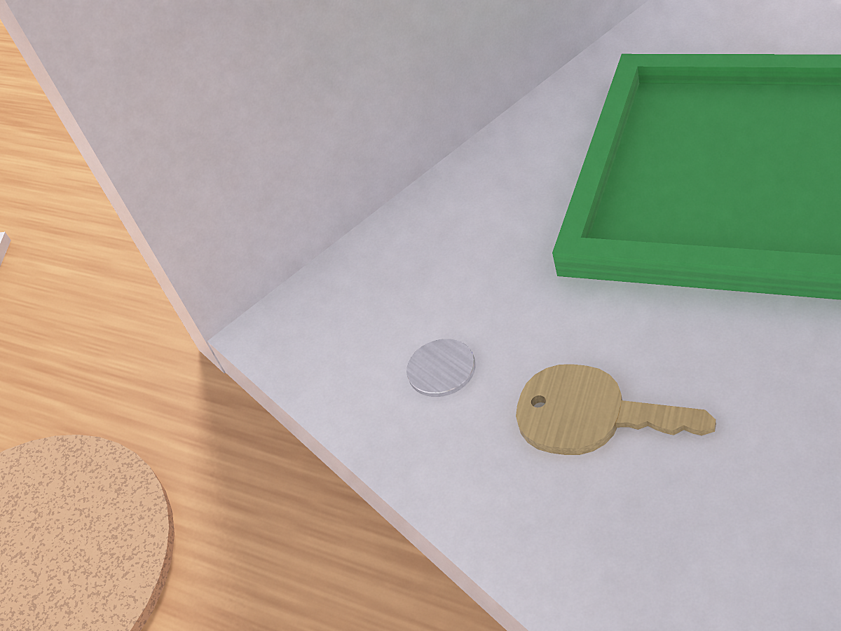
What's the depth of the coin at pixel x=441, y=367 in this frame, in centimeters? Roughly is fine.
Approx. 31cm.
What's the depth of the surface at x=633, y=383 in this frame, in centimeters? Roughly is fine.
Approx. 29cm.
What's the depth of the key at pixel x=592, y=411 in this frame, in centimeters? Roughly is fine.
Approx. 28cm.
What's the depth of the surface at x=706, y=585 in this frame, in centimeters? Roughly is fine.
Approx. 25cm.
What's the depth of the surface at x=289, y=482 in this frame, in centimeters? Roughly is fine.
Approx. 32cm.
